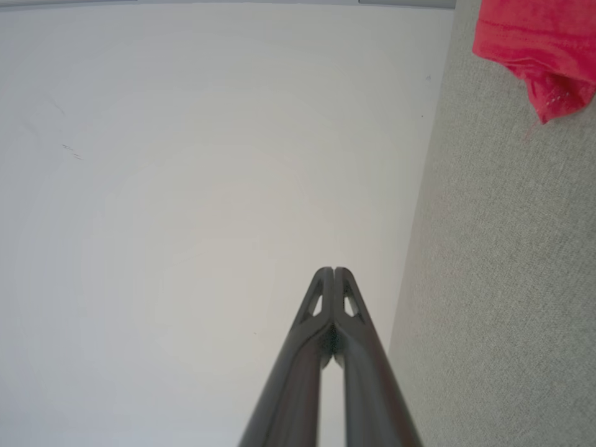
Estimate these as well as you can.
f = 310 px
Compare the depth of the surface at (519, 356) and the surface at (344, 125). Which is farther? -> The surface at (344, 125)
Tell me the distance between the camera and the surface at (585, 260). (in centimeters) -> 13.7 cm
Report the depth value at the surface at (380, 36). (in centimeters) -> 48.9 cm
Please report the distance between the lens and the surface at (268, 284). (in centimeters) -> 65.1 cm
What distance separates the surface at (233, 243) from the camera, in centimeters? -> 62.0 cm
